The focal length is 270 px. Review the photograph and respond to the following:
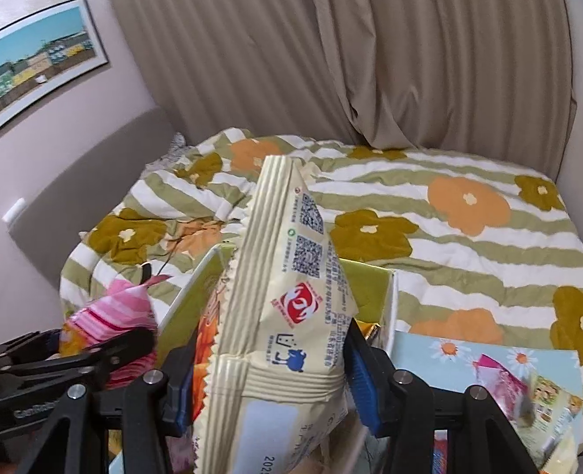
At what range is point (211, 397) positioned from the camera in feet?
0.217

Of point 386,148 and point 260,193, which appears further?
point 386,148

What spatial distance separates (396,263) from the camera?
645 mm

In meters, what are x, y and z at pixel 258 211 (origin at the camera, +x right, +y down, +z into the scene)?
(-0.011, -0.008, 0.089)

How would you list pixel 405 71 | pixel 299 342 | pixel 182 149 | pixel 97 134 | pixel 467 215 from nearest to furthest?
pixel 299 342 → pixel 467 215 → pixel 405 71 → pixel 97 134 → pixel 182 149

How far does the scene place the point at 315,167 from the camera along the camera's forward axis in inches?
41.53

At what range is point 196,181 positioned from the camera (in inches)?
41.35

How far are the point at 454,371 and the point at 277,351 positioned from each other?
1.141 ft

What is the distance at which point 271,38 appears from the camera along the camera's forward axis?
978 millimetres

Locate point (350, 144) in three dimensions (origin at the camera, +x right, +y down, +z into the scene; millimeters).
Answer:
(297, -463, 1281)

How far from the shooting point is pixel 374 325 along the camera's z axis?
335 millimetres

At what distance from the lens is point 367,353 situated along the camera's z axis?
0.089 meters

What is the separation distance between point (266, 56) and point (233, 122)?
42.3cm

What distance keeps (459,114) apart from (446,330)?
96.8 cm

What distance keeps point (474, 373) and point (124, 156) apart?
1508 mm

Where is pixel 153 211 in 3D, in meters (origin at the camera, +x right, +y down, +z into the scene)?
(-0.513, -0.102, 0.913)

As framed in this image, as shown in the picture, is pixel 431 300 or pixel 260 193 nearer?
pixel 260 193

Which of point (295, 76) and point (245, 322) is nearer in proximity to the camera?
point (245, 322)

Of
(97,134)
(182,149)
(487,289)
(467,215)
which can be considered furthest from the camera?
(182,149)

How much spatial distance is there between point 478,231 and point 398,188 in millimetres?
306

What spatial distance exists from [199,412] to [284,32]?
1309 millimetres

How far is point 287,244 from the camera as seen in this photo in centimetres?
8.9

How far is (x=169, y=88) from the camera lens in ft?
4.021
